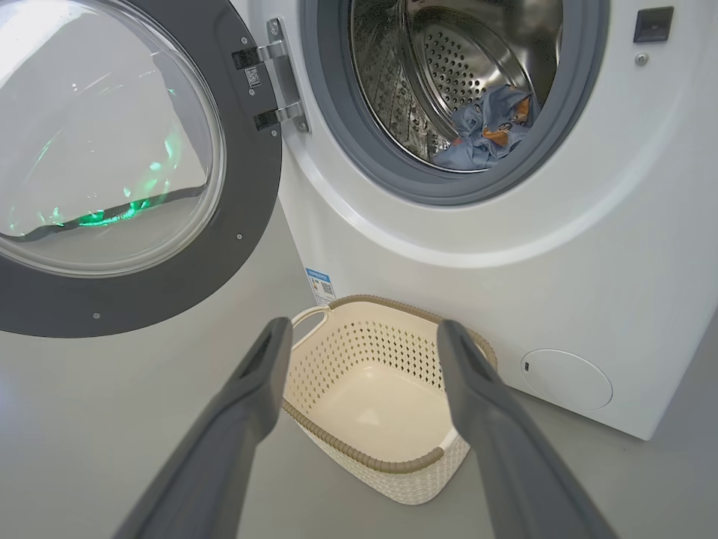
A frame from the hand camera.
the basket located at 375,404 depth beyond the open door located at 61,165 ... 8.9 in
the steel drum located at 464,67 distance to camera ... 25.6 in
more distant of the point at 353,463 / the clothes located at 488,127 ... the clothes located at 488,127
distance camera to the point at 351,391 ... 24.1 in
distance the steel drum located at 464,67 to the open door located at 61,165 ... 24.6 in
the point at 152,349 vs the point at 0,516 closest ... the point at 0,516
